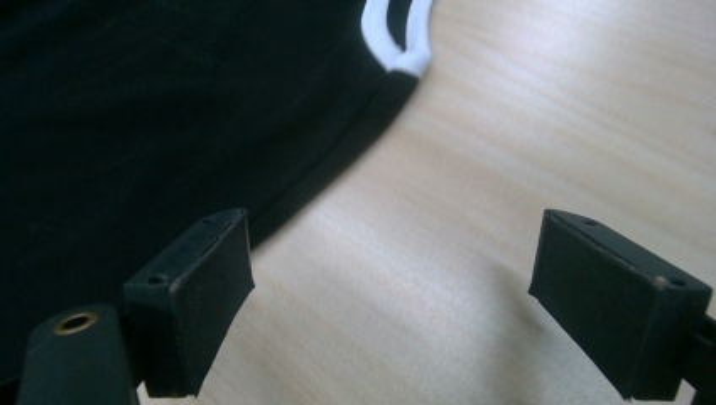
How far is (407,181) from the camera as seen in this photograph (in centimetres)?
13.8

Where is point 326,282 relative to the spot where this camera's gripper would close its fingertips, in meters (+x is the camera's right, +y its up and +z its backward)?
(-0.019, -0.020, -0.010)

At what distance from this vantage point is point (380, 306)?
0.118 metres

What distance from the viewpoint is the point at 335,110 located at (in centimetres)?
14.9

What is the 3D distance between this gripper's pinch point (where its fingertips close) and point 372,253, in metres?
0.018

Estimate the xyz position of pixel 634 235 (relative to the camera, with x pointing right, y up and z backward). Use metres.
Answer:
(0.094, -0.011, -0.124)

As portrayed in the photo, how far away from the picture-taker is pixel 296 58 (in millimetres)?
163

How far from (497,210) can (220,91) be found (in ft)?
0.398

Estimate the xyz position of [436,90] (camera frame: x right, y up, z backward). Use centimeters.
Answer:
(3.4, 4.8, -15.9)

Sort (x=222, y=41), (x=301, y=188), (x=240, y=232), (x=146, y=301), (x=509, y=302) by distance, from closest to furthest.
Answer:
(x=146, y=301)
(x=240, y=232)
(x=509, y=302)
(x=301, y=188)
(x=222, y=41)

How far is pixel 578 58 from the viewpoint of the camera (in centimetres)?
16.3

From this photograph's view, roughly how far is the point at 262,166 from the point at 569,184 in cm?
11.1

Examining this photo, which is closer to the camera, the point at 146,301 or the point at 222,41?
the point at 146,301

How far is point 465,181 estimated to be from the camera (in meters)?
0.137

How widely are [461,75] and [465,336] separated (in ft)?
0.362

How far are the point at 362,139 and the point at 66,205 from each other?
0.106 meters

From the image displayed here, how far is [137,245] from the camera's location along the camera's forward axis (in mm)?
108

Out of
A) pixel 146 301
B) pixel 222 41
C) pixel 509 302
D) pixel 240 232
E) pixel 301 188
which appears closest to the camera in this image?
pixel 146 301

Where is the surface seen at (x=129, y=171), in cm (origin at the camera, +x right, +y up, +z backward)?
(-8.1, 1.1, -12.9)

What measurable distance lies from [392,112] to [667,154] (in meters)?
0.106

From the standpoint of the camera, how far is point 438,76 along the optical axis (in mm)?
162

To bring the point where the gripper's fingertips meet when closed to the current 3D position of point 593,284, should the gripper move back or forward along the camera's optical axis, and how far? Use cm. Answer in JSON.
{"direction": "back", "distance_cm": 3.9}

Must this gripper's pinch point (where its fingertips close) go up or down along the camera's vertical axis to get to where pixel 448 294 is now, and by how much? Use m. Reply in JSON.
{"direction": "down", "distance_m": 0.023}

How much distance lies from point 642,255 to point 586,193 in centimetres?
7.2

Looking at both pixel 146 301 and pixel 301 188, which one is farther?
pixel 301 188

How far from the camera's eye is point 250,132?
0.137 meters

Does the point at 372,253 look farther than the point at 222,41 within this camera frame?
No
